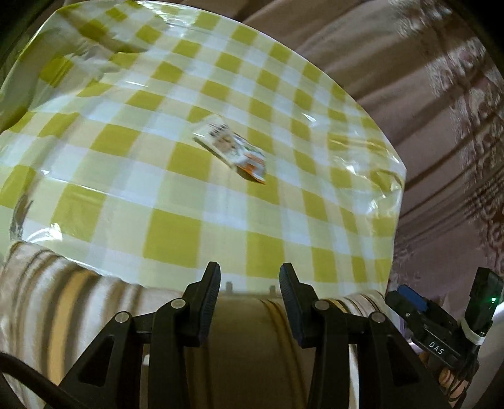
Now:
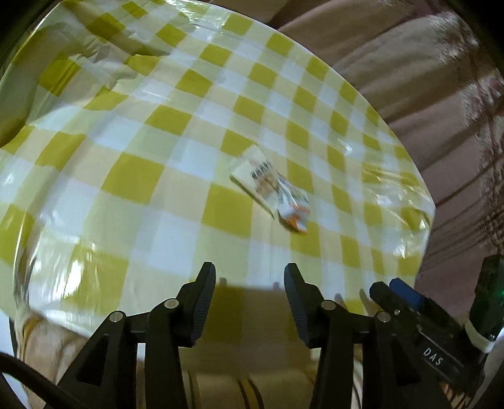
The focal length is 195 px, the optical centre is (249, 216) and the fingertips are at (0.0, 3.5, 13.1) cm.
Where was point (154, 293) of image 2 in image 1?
[124, 219]
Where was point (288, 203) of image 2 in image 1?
[242, 154]
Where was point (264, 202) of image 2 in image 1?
[221, 154]
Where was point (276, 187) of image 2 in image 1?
[234, 145]
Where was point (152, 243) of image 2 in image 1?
[126, 183]
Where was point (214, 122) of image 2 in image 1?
[184, 101]
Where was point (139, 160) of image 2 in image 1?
[120, 128]
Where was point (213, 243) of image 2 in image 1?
[175, 184]
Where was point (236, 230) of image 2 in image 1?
[195, 176]
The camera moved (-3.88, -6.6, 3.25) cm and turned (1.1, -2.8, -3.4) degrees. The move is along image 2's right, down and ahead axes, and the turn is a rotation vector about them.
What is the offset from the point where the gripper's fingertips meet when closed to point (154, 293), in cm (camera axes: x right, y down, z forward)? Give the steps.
In image 1: (124, 219)
Lens distortion: too large to triangulate
Depth: about 14.1 cm
Right of the camera: about -8.0 cm
Down from the camera: about 6.5 cm
From the fingertips = (right, down, depth) - fingertips = (-8.0, 6.5, 14.1) - (0.0, 3.5, 13.1) = (-8.0, 3.0, 1.0) cm
Is that point where the fingertips would close? no
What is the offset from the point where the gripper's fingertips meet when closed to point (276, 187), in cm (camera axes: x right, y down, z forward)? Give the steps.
In image 1: (234, 145)
Lens distortion: too large to triangulate
Depth: about 23.6 cm
Right of the camera: about 3.4 cm
Down from the camera: about -3.6 cm
From the fingertips = (right, down, depth) - fingertips = (3.4, -3.6, 23.6) - (0.0, 3.5, 13.1) = (3.4, -7.1, 10.5) cm
Is that point where the fingertips would close? no
